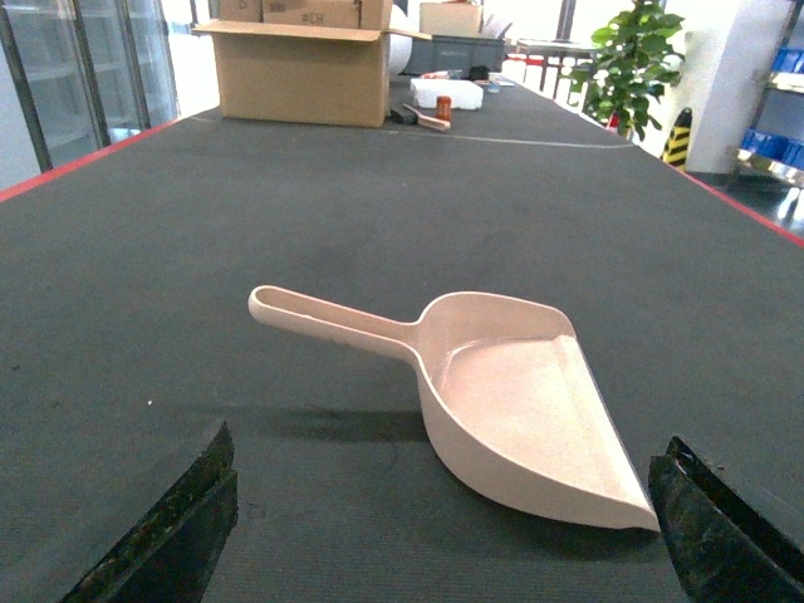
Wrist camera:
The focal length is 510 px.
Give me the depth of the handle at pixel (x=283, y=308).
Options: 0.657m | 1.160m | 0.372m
0.372m
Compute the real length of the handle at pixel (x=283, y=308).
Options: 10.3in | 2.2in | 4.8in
4.8in
